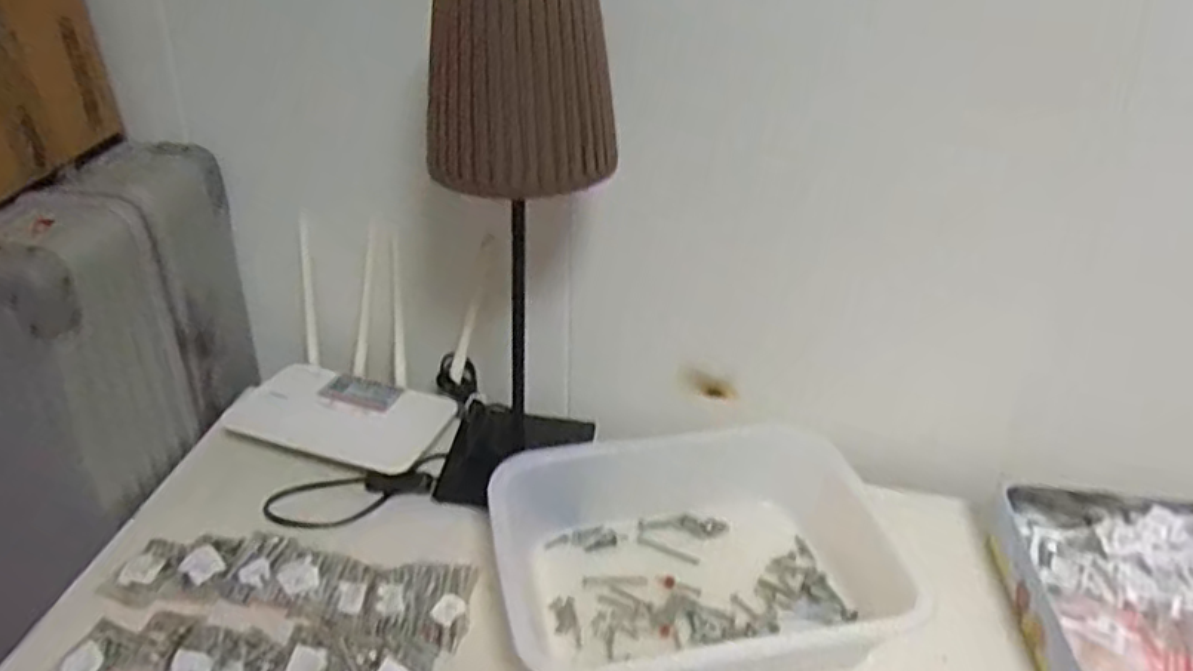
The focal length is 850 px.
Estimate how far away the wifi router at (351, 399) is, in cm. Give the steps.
Endpoints: (379, 223), (290, 451)
Real span ≈ 22.8 cm
Apparent span = √((379 - 290)² + (451 - 223)²) = 245 px
Depth = focal length · real span / apparent span = 850 · 22.8 / 245 = 79.1 cm
